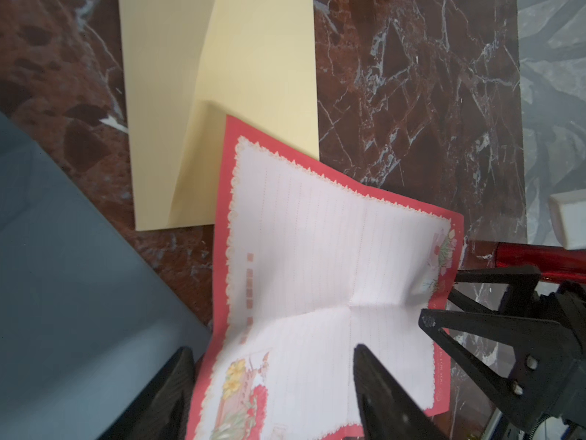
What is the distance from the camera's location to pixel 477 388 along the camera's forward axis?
35.4 centimetres

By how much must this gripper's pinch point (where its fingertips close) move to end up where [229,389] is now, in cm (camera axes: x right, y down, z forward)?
(-2.6, 3.3, 3.2)

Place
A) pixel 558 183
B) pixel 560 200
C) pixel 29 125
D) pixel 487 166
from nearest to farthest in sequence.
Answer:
pixel 29 125 → pixel 560 200 → pixel 487 166 → pixel 558 183

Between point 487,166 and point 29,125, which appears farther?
point 487,166

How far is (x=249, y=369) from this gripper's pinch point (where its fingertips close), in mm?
51

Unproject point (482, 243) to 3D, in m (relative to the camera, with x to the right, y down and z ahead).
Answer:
(0.255, 0.030, 0.356)

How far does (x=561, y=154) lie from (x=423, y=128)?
16.26 inches

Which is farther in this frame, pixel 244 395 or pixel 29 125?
pixel 244 395

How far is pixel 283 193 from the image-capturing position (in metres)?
0.148

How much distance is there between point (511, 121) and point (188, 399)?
556 millimetres

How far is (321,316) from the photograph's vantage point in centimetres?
16.7

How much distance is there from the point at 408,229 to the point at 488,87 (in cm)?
27.8

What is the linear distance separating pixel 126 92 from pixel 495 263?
0.482 m

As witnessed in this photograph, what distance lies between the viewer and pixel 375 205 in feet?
0.668

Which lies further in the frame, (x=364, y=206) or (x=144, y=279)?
(x=364, y=206)

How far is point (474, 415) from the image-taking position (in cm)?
34.9

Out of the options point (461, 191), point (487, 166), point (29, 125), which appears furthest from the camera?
point (487, 166)

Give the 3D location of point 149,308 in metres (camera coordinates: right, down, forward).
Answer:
(-0.065, 0.037, 0.106)

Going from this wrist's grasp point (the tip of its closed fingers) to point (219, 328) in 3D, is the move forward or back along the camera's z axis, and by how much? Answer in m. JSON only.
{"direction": "forward", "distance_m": 0.031}

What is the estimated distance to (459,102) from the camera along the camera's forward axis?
12.01 inches

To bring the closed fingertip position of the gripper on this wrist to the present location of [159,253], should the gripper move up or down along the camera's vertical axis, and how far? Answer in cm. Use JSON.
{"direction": "up", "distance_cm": 3.5}

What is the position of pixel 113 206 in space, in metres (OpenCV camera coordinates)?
(-0.076, -0.005, 0.098)

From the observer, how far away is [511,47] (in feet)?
1.374

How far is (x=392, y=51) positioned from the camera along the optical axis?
0.722ft

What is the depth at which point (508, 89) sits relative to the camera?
0.415m

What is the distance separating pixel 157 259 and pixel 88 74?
0.076 m

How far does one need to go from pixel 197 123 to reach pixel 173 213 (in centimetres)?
4.3
